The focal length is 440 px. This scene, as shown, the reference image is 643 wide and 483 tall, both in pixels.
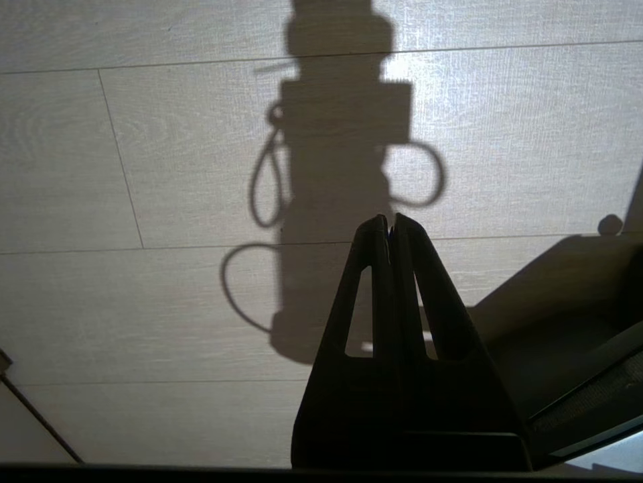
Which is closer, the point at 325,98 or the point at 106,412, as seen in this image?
the point at 325,98

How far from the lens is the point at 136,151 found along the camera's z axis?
47.8 centimetres

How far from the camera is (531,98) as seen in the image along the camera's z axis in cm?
41.9

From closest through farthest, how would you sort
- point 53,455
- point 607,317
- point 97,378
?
point 607,317
point 97,378
point 53,455

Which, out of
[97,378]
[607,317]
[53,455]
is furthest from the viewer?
[53,455]

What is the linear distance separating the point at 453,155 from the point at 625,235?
0.711 feet

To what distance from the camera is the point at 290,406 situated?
1.986ft

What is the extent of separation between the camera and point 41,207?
0.515 meters

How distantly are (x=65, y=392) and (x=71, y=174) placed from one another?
328 millimetres

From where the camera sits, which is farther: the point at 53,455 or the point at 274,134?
the point at 53,455

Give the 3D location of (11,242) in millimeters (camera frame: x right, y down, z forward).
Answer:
(-364, 1, 539)

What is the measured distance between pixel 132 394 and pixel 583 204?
0.622 m

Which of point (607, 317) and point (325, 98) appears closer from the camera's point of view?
point (325, 98)

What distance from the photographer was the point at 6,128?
1.584 ft

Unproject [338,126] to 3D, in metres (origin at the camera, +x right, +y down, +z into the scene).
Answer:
(0.018, -0.117, 0.447)

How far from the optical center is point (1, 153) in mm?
495

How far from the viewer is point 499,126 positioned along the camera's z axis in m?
0.432

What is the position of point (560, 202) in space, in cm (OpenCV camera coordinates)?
(25.8, -4.2, 45.5)

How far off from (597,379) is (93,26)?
0.539 m

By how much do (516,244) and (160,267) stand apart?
0.411 m

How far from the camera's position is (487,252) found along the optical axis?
0.484 metres

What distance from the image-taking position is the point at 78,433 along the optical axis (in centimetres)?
66.6

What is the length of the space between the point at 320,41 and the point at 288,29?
0.032 m
